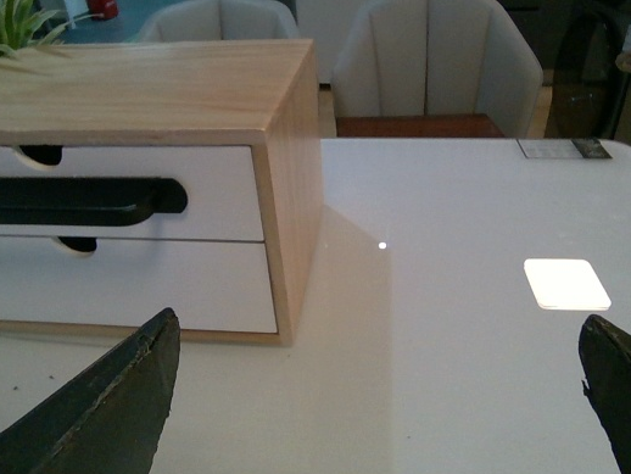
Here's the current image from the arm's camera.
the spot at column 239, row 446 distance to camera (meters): 0.385
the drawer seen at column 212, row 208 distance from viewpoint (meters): 0.371
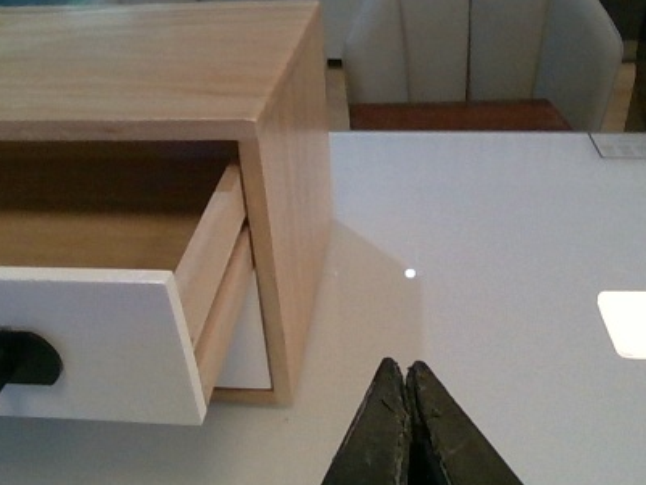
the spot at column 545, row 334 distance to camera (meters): 0.519
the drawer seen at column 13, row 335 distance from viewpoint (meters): 0.260
